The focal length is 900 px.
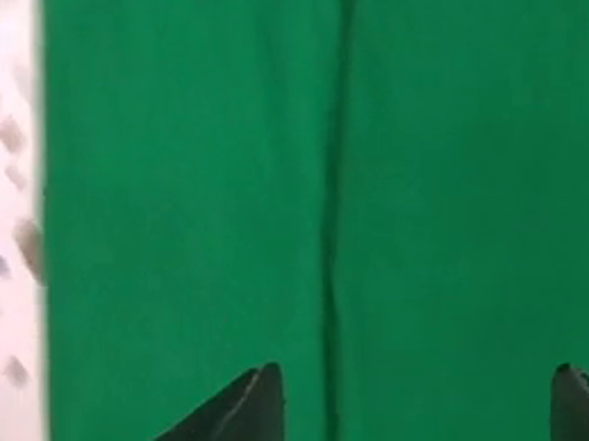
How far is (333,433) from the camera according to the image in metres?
0.28

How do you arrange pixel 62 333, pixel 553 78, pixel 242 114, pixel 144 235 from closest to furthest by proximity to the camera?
pixel 553 78 < pixel 242 114 < pixel 144 235 < pixel 62 333

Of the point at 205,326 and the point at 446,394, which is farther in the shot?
the point at 205,326

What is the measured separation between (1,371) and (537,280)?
0.674 feet

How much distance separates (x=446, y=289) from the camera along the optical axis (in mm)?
250

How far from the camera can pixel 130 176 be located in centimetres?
29.8

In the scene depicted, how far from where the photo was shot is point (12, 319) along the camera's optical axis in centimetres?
33.5

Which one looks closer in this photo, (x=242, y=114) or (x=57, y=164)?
(x=242, y=114)

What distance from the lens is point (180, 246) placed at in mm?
292

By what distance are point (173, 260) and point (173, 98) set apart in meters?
0.05

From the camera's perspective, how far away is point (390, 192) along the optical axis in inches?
10.06

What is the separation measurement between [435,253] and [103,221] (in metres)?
0.12

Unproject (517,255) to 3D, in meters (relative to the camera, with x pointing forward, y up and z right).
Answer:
(0.239, -0.010, 0.061)

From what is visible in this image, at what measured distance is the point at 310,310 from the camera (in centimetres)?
27.1

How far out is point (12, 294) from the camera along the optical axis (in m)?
0.33

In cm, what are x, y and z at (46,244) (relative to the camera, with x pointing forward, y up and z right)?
(32.0, -0.9, -8.3)

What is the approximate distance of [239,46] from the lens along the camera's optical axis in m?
0.27

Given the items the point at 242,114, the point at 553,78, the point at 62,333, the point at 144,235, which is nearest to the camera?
the point at 553,78

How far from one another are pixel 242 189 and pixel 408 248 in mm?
56

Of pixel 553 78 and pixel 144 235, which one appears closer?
pixel 553 78

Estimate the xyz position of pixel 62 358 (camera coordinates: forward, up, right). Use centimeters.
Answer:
(32.3, -4.8, -8.0)

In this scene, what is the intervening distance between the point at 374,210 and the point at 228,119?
0.05 meters

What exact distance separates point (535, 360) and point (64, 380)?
170 millimetres
